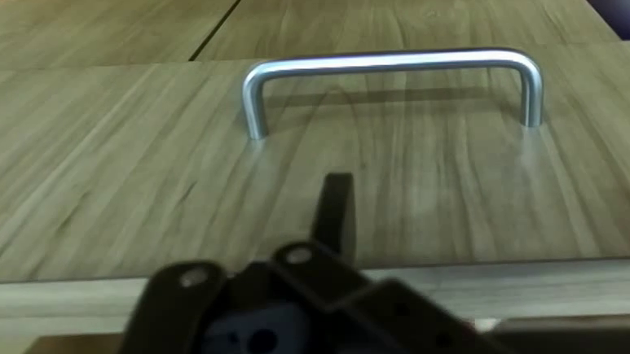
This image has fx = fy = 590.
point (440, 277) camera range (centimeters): 18
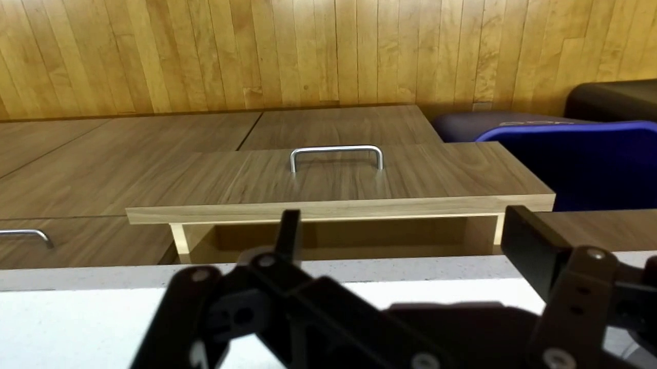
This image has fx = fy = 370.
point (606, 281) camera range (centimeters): 10
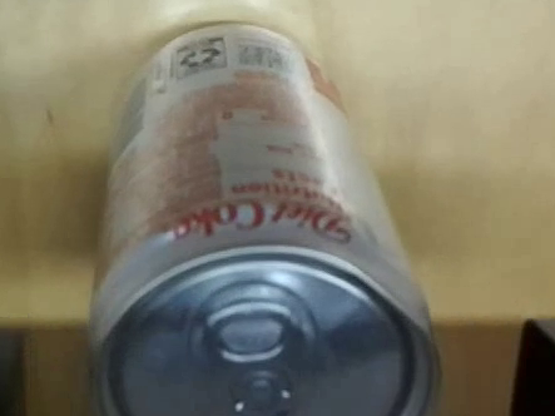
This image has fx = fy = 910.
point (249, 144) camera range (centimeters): 16
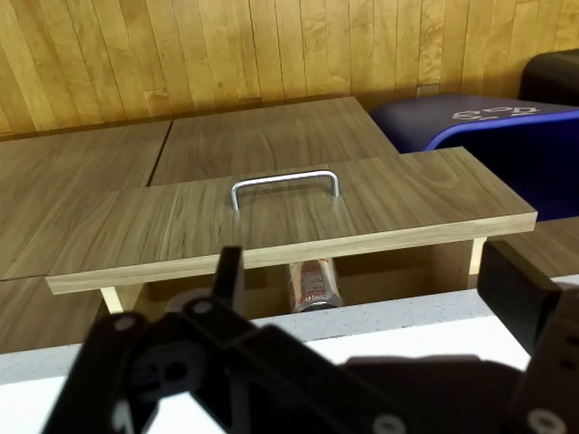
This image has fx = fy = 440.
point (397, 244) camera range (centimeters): 40
